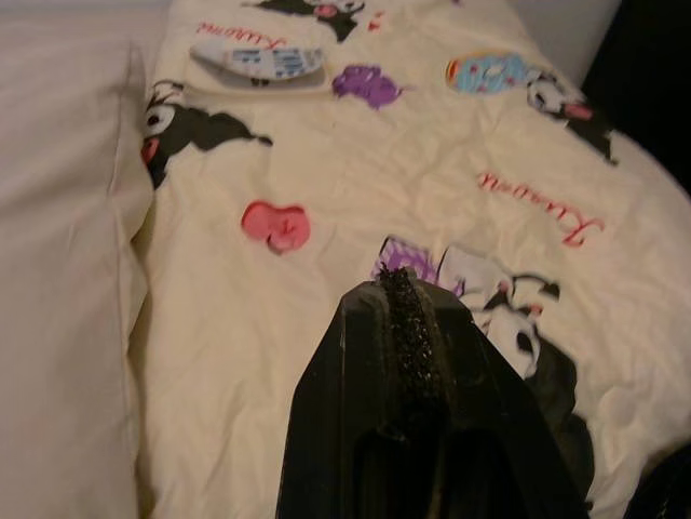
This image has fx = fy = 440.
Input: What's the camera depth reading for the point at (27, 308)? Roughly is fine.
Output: 272 mm
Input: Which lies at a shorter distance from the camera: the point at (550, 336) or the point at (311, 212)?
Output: the point at (550, 336)
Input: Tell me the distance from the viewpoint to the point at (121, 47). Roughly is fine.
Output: 487 mm
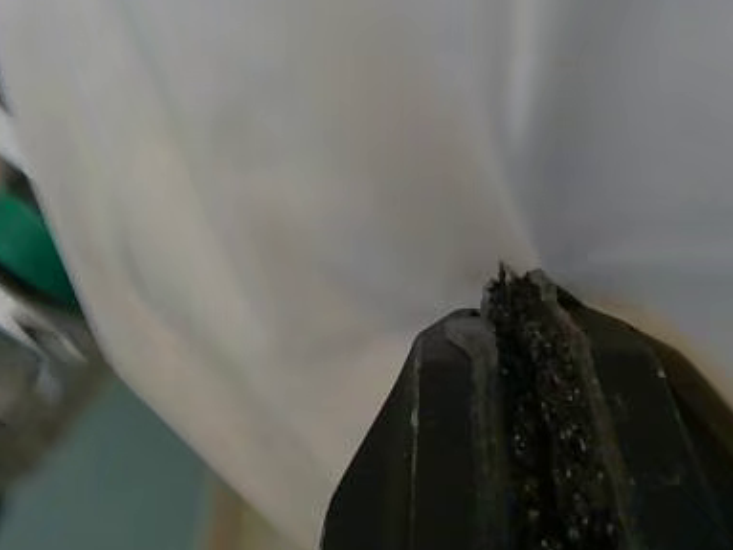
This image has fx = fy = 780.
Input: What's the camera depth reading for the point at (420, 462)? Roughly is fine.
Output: 66 mm
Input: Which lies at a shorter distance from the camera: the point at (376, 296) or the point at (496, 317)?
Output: the point at (496, 317)
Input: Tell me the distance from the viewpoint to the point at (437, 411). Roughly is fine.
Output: 71 mm
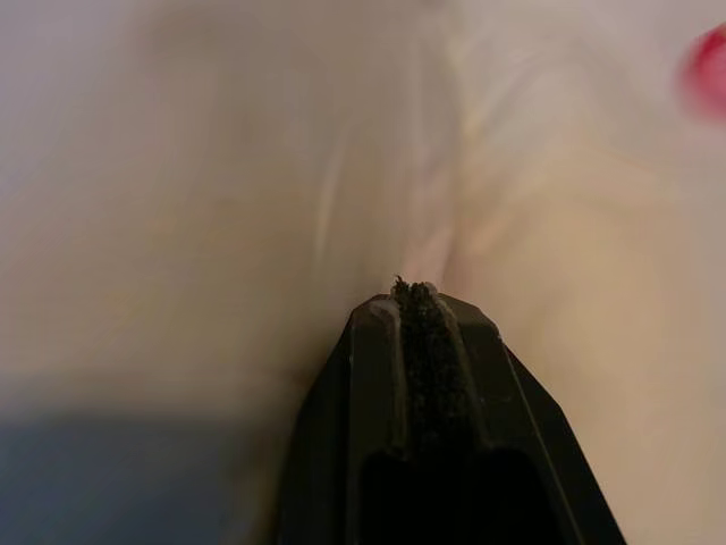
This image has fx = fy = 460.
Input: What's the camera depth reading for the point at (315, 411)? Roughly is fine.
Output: 64 mm
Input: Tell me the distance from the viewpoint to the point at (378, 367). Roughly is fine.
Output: 66 mm
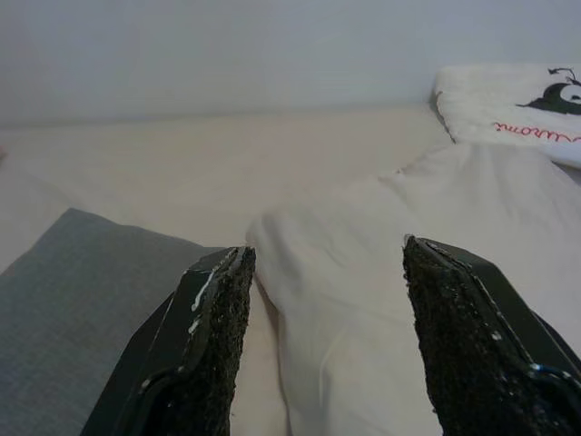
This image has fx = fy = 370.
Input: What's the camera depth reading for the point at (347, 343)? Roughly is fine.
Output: 269 mm
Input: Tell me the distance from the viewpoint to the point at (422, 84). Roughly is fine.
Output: 867 mm
